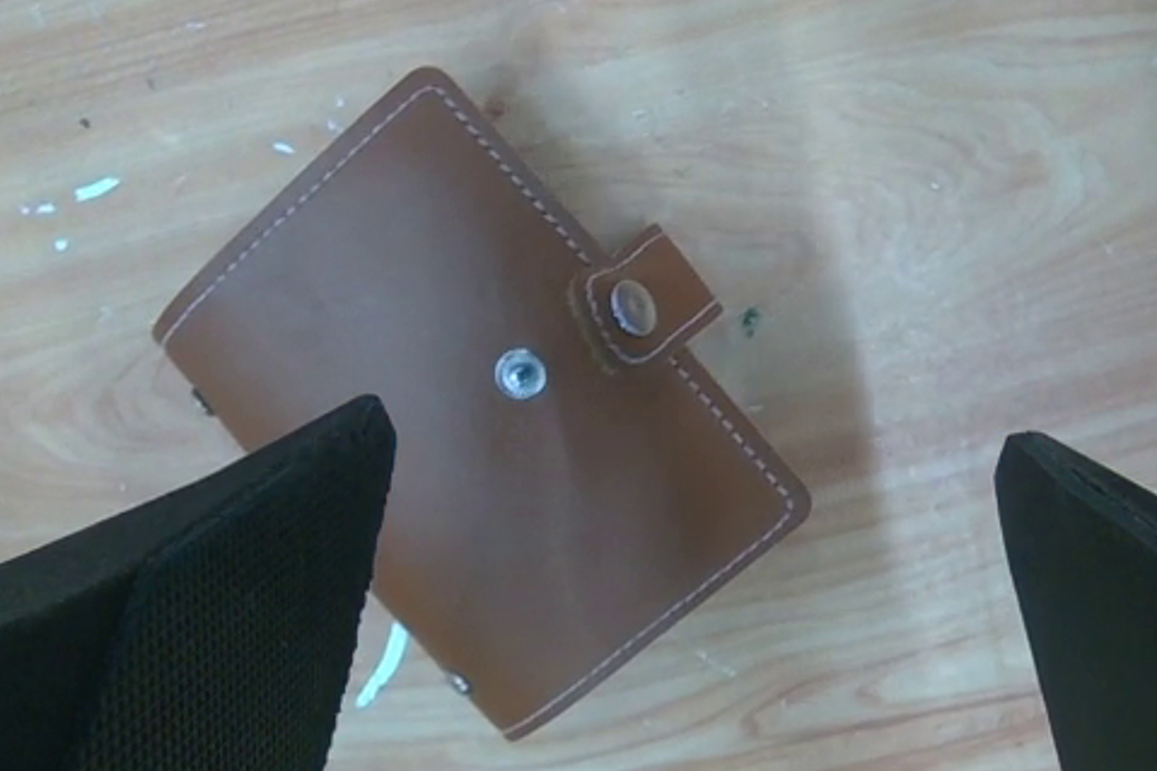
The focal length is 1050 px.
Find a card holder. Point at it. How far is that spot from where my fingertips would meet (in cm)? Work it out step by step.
Where the fingertips would meet: pixel (694, 455), depth ≈ 14.9 cm
Card holder: pixel (479, 387), depth ≈ 18.5 cm
Ahead = object depth - fingertip depth = 18.5 - 14.9 = 3.6 cm
Right of the fingertips ≈ -3.8 cm
Down from the fingertips ≈ -0.7 cm
Distance = √(ahead² + right² + down²) = √(3.6² + (-3.8)² + (-0.7)²) = 5.3 cm
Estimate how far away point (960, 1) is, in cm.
20.7
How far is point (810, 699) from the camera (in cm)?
21.4
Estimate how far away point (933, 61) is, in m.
0.207
